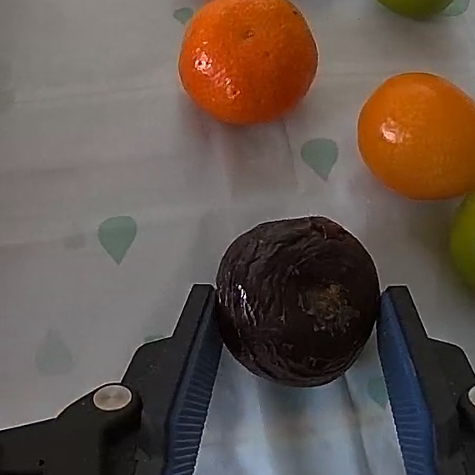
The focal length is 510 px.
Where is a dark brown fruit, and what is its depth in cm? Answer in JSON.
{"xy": [297, 285], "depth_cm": 10.6}
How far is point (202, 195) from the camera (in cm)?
14.5
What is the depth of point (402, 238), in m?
0.145
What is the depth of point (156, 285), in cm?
13.1
